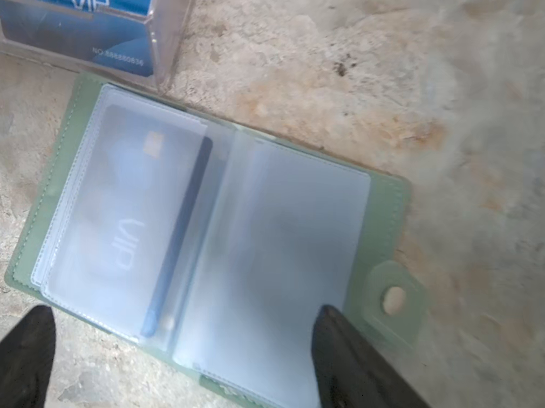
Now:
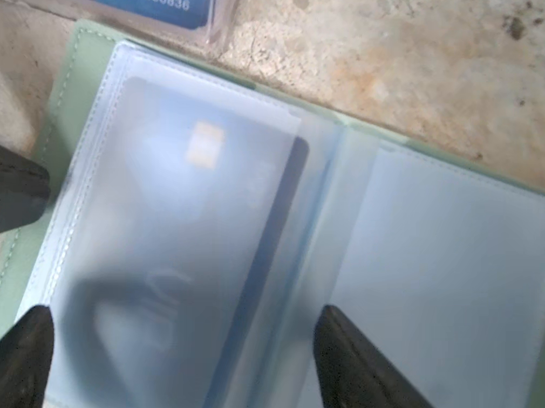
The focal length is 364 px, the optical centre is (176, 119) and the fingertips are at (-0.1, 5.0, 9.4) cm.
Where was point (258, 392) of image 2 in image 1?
[188, 293]
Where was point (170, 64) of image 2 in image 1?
[133, 96]
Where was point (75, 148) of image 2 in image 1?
[77, 149]
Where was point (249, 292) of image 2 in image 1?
[178, 230]
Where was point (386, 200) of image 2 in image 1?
[260, 173]
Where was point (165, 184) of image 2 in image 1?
[130, 168]
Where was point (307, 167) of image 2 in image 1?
[212, 154]
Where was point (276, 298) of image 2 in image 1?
[197, 234]
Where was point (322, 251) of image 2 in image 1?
[225, 204]
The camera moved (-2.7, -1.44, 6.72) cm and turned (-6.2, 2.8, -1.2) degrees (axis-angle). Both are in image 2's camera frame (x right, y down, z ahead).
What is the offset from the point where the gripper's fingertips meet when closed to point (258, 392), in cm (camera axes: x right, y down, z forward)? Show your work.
Same point in image 1: (188, 293)
Lens distortion: small
With the camera's turn undone = (188, 293) rotated by (6.2, -2.8, 1.2) degrees = (167, 247)
Parallax in y = 247 − 392 = -145 px
Pixels from centre = 247 − 119 = 128 px
Depth = (focal length × move down − pixels from centre × move ahead) ÷ parallax = (364 × (-1.44) − 128 × 6.72) ÷ (-145) = (-524.16 − 860.16) ÷ (-145) = -1384.32 ÷ (-145) = 9.5 cm
Right of the camera ≈ 2.2 cm
Down from the camera ≈ 6.7 cm
Offset = (right, down, depth) − fingertips = (2.2, 6.7, 9.5) − (-0.1, 5.0, 9.4) = (2.3, 1.7, 0.1) cm
Between the fingers? maybe
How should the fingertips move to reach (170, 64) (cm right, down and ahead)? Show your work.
Same point in image 1: (133, 96)
Lens distortion: small
With the camera's turn undone = (133, 96) rotated by (6.2, -2.8, 1.2) degrees = (115, 55)
Parallax in x = 115 − 170 = -55 px
Pixels from centre = 115 − 176 = -61 px
Depth = (focal length × move right − pixels from centre × move ahead) ÷ parallax = (364 × (-2.7) − (-61) × 6.72) ÷ (-55) = (-982.8 − (-409.92)) ÷ (-55) = -572.88 ÷ (-55) = 10.4 cm
Right of the camera = (x − centre x) × depth ÷ focal length = (170 − 176) × 10.4 ÷ 364 = -0.2 cm
Down from the camera = (y − centre y) × depth ÷ focal length = (64 − 119) × 10.4 ÷ 364 = -1.6 cm
Offset = (right, down, depth) − fingertips = (-0.2, -1.6, 10.4) − (-0.1, 5.0, 9.4) = (-0.1, -6.6, 1.0) cm
Between the fingers? no
